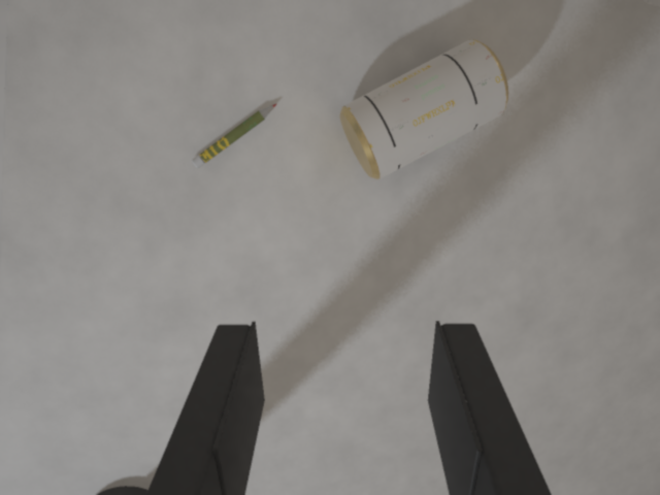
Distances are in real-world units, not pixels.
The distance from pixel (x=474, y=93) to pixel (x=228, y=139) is 199 millimetres.
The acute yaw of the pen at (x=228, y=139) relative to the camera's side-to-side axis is 34°.
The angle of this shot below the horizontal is 66°.
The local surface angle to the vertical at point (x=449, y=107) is 88°.
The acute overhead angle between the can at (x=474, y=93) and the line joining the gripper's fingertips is 24°.
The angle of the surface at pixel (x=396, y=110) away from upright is 59°.
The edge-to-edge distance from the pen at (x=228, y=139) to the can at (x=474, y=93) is 53 millimetres.
